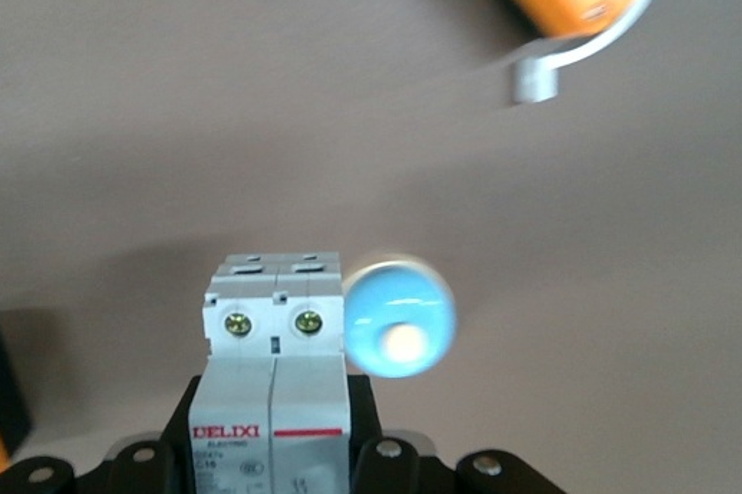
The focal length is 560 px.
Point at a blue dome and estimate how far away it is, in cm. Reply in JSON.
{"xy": [398, 318], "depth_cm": 27.0}
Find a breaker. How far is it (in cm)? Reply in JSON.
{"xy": [273, 388], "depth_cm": 13.0}
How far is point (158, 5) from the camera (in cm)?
26.6
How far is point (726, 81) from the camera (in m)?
0.29
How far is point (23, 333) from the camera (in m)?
0.30
